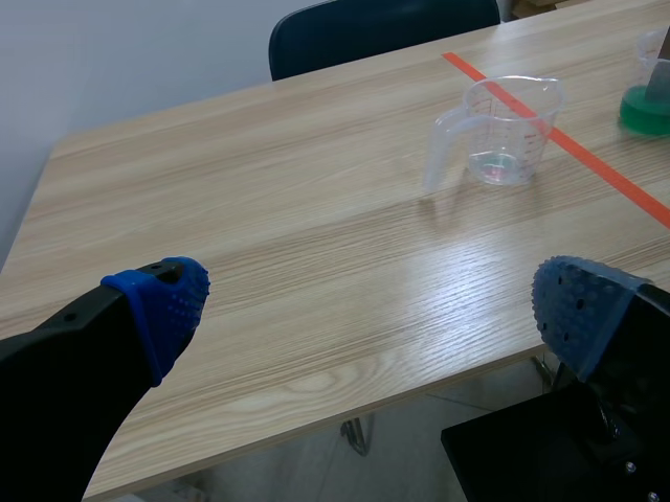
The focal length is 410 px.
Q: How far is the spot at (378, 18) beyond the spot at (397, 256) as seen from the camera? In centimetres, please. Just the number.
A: 34.5
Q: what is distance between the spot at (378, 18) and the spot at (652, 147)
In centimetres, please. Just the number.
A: 50.6
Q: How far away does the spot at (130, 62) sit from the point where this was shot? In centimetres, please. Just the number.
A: 71.3
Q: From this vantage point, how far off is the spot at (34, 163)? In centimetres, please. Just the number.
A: 62.5
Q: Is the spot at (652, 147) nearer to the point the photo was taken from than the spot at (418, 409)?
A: yes
